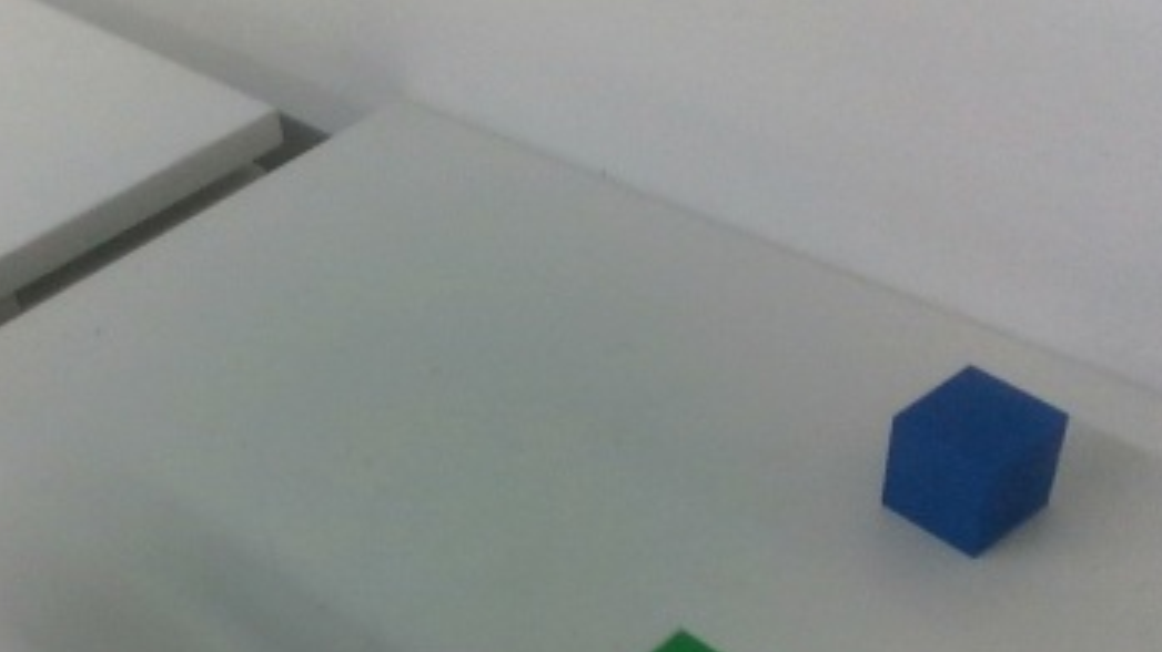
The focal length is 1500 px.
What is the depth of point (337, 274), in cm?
83.4
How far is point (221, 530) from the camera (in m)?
0.69
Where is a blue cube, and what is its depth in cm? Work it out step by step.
Location: (977, 437)
Edges: (894, 422), (1046, 498)
Size in pixels = √((1046 - 894)² + (498 - 422)²) = 170 px
Physical size ≈ 7.4 cm
Distance from the camera = focal length · physical size / size in pixels = 1500 · 7.4 / 170 = 65.3 cm
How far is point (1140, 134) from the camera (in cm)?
63.4
